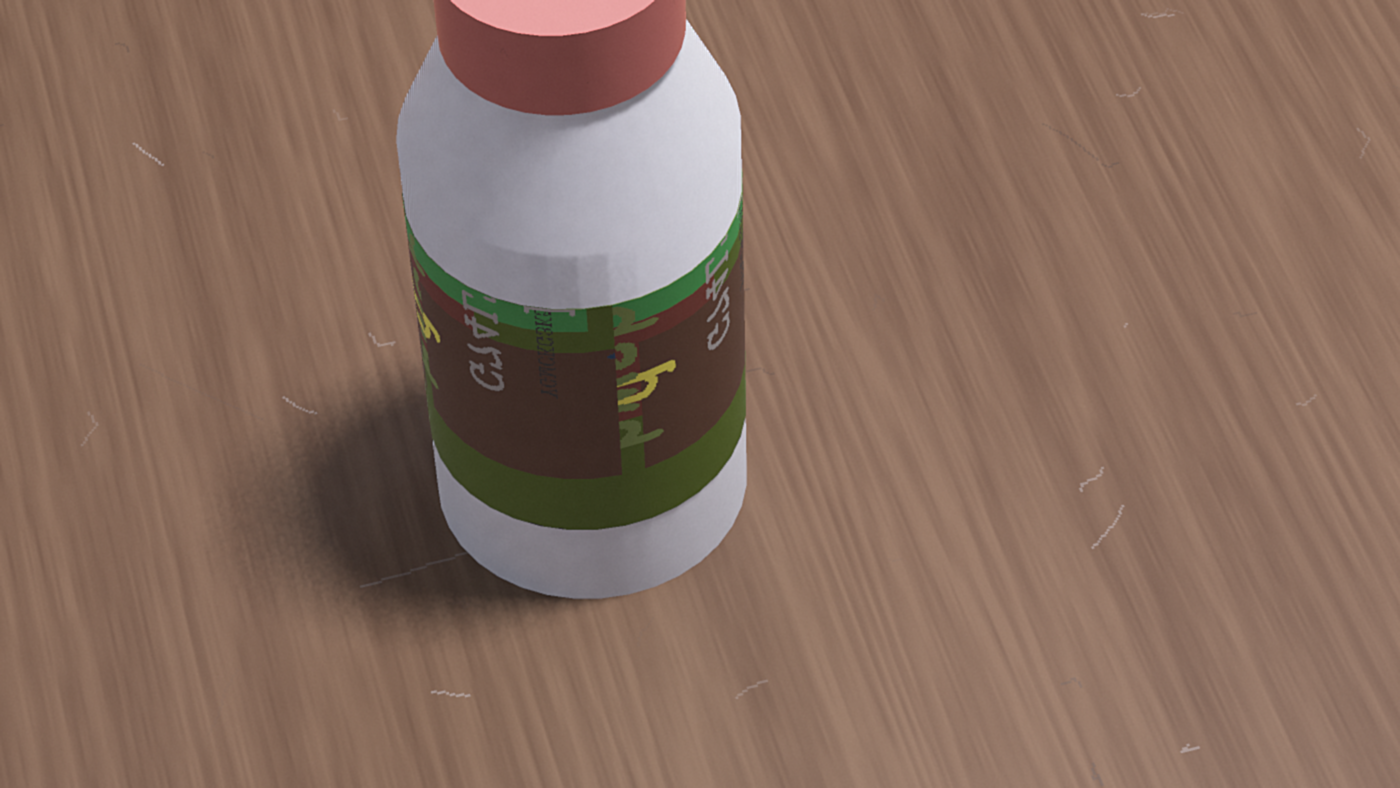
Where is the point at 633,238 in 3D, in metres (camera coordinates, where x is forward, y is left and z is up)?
(0.433, 0.008, 0.019)

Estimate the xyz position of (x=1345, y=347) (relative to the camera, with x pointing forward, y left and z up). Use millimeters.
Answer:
(511, -92, 7)

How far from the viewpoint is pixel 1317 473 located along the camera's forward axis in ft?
1.63

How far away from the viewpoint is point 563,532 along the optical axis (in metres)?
0.47

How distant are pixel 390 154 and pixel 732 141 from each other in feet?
0.36

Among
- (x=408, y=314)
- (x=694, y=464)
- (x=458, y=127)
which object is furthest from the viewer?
(x=408, y=314)

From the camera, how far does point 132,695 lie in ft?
1.56

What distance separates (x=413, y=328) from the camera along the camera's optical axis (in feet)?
1.70

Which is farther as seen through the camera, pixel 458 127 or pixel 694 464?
pixel 694 464

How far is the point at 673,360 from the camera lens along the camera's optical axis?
1.488ft

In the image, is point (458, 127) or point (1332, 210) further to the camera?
point (1332, 210)

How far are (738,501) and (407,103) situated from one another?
81 mm

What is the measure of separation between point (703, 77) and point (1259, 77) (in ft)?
0.45

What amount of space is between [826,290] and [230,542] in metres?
0.09

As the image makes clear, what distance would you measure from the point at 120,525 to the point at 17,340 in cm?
3.9

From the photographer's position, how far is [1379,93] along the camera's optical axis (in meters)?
0.54

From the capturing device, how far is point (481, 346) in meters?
0.45

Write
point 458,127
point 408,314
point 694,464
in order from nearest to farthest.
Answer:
point 458,127, point 694,464, point 408,314

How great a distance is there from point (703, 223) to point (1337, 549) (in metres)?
0.11

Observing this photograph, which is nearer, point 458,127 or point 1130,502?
point 458,127

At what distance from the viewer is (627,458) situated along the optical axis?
0.46 metres

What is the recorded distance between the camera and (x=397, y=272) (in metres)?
0.52

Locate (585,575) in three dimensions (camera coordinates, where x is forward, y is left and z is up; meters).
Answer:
(0.481, 0.015, -0.024)
